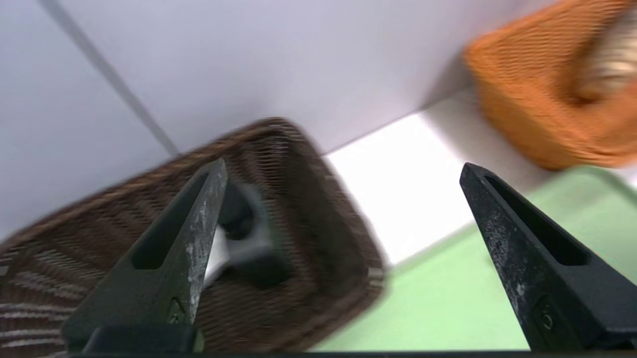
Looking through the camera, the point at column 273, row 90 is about 30.1 cm away.
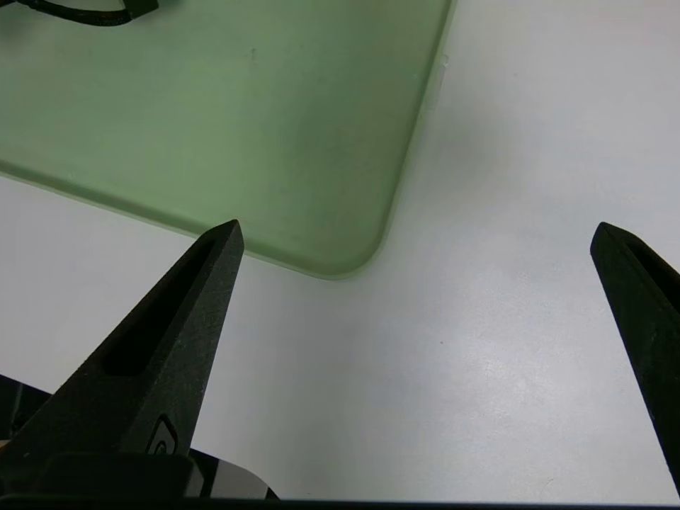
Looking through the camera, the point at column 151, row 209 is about 30.2 cm away.
